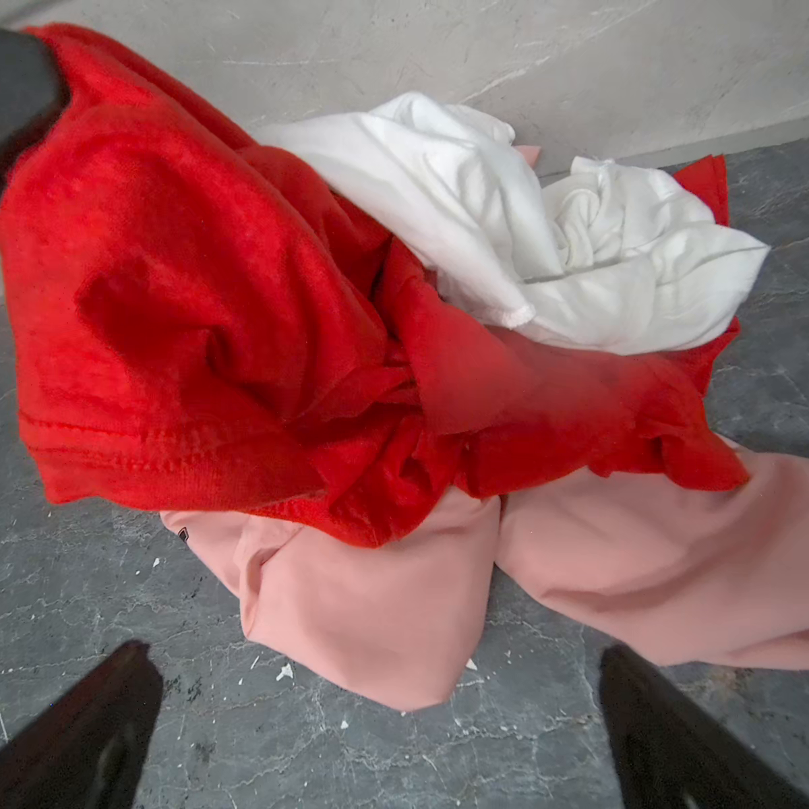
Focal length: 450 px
> Okay, so there's the pale pink garment at 789,571. Is the red cloth at 249,361 closer to the camera than that, or farther? Answer in JSON.
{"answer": "closer"}
> Seen from the wrist camera, is moving the pale pink garment at 789,571 toward the red cloth at 249,361 a move to the right or to the left? Answer in JSON.
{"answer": "left"}
> Should the pale pink garment at 789,571 go down or up in the frame in order to reach the red cloth at 249,361? Answer in JSON.
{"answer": "up"}
